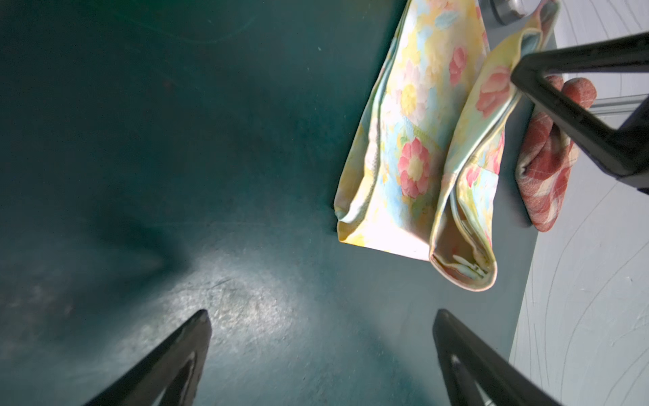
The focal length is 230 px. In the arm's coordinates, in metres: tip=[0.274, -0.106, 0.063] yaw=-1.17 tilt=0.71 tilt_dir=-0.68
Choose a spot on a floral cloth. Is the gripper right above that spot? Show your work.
Floral cloth: at (415, 193)
Where the gripper would land: (267, 273)
Error right in the image ≈ 0.124 m
Error up in the image ≈ 0.037 m
Image right, in the arm's axes = (cos(yaw), sin(yaw)) = (cos(-1.17), sin(-1.17)) = (0.390, -0.921)
Image up, in the arm's axes = (-sin(yaw), cos(yaw)) = (0.921, 0.390)
Move = error right * image right + error up * image up = 0.124 * (0.390, -0.921) + 0.037 * (0.921, 0.390) = (0.082, -0.100) m
New position = tip + move = (0.274, -0.106) + (0.082, -0.100) = (0.356, -0.206) m
Distance to move = sqrt(0.082^2 + (-0.100)^2) = 0.129 m
Lined up (within 0.02 m)? 0.129 >= 0.02, so no
